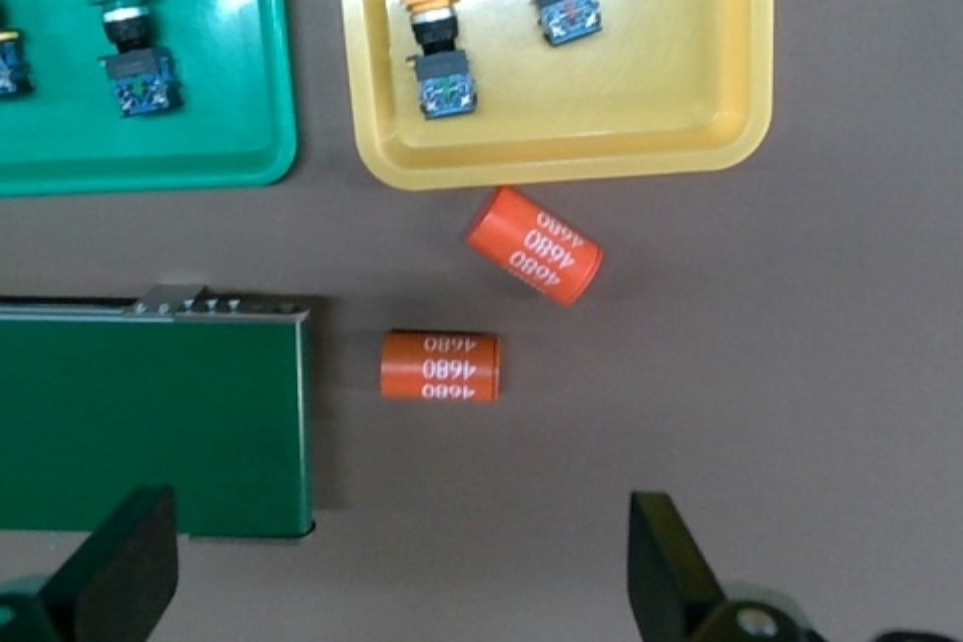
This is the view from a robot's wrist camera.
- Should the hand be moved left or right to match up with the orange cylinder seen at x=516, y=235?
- right
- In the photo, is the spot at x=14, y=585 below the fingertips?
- yes
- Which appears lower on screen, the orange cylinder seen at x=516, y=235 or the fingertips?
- the fingertips
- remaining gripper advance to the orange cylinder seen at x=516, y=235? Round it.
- 34 centimeters
